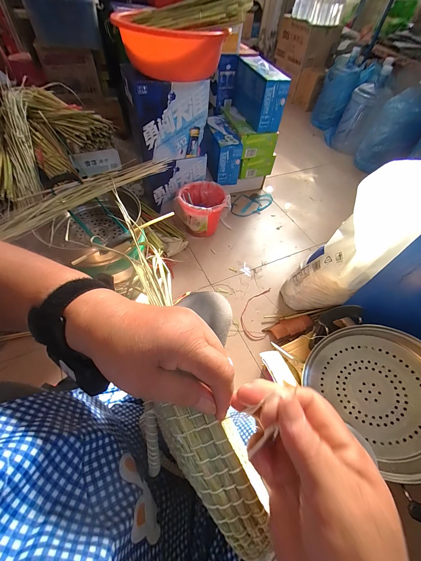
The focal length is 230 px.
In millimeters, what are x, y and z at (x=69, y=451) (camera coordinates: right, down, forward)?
(-105, 128, 172)

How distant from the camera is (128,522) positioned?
0.165 m

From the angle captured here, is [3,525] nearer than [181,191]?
Yes

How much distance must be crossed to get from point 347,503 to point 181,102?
1.075m

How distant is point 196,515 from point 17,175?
1.089 metres

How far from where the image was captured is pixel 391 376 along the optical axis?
0.560 meters

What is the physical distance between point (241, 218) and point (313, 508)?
124.6cm

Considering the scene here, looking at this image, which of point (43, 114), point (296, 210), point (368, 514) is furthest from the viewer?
point (296, 210)

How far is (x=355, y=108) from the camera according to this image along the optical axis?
1615mm

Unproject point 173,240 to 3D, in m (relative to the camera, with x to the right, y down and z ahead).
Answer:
(-0.172, -0.186, 1.068)

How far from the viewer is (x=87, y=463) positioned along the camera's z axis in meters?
0.181

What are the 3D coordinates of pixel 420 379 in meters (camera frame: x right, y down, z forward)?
(0.486, 0.230, 0.535)

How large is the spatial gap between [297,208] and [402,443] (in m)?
1.149

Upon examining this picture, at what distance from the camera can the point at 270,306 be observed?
3.120 feet

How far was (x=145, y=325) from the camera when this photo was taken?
0.526ft

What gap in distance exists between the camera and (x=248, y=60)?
110.1cm

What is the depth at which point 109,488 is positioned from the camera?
0.178 meters

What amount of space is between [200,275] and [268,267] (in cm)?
31.9

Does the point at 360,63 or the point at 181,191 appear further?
the point at 360,63

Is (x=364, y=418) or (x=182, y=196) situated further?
(x=182, y=196)

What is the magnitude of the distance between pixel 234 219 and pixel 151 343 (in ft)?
3.883

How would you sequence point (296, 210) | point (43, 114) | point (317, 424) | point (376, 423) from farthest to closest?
1. point (296, 210)
2. point (43, 114)
3. point (376, 423)
4. point (317, 424)

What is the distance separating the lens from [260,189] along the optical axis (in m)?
1.415
